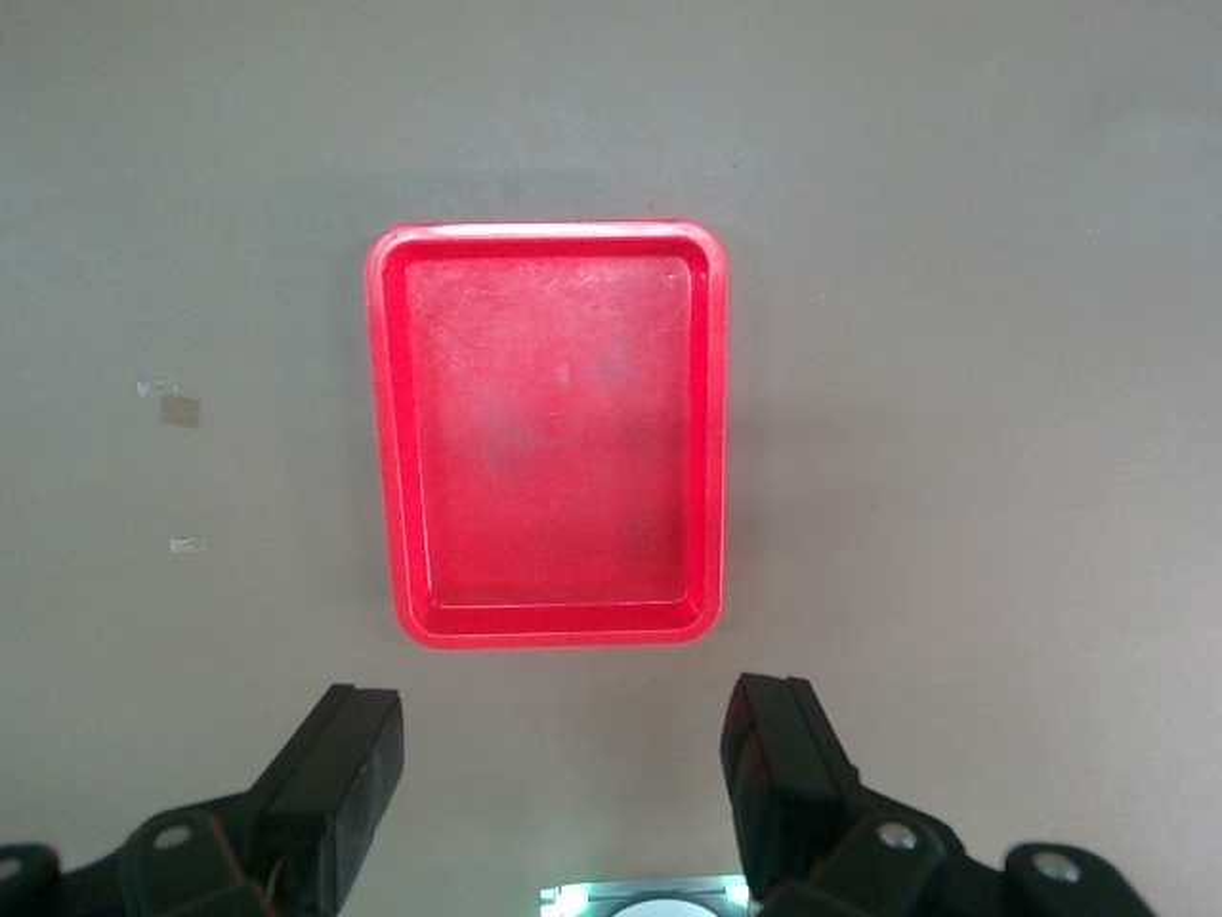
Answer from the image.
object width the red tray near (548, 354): 26 centimetres
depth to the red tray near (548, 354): 58 centimetres
